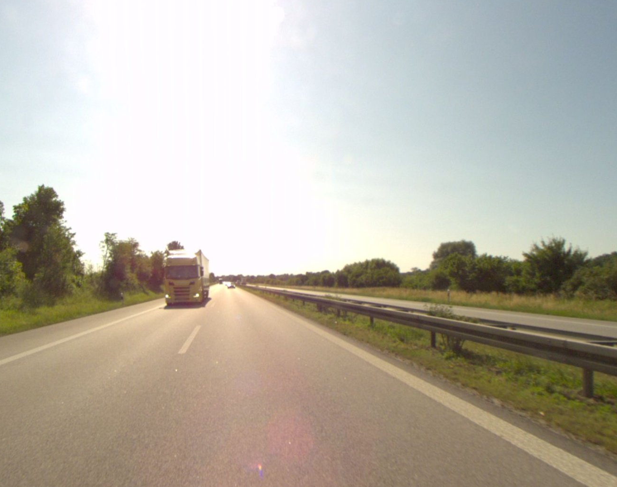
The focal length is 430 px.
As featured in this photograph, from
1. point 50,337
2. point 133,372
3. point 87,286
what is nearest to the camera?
point 133,372

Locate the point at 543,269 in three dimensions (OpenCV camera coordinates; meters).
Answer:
(18.82, 2.46, 39.90)

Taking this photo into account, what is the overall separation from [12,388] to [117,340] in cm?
555

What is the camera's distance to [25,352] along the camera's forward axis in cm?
960

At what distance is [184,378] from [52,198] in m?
32.5

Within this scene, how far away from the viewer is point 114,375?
7158mm

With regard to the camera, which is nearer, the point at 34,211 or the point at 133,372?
the point at 133,372

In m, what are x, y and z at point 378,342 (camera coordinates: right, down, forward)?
(1.57, 2.45, 10.81)

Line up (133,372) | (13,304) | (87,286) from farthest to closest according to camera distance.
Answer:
1. (87,286)
2. (13,304)
3. (133,372)

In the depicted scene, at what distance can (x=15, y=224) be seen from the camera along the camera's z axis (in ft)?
96.3

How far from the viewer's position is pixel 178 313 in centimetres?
2165

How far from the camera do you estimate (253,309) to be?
23160mm

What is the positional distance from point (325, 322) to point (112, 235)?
3423cm

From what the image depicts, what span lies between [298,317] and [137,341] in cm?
797

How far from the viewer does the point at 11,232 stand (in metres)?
26.5

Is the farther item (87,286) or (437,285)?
(437,285)

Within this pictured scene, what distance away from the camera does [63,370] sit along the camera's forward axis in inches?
298

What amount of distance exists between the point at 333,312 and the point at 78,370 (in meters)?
11.6

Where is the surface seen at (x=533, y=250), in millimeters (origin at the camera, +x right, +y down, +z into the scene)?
(18232, 843, 40559)

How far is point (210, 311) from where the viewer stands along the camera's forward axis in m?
22.5

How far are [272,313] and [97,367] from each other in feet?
41.6

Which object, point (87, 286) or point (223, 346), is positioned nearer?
point (223, 346)

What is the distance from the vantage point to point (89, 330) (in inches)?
566
